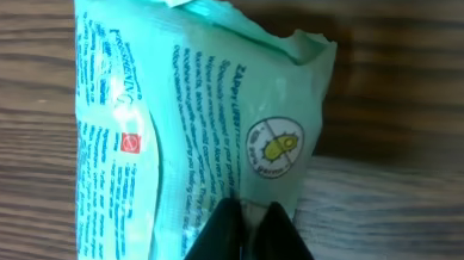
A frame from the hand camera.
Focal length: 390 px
### How far away is the packet at (202, 90) from the hand's fingertips?
0.036 meters, roughly.

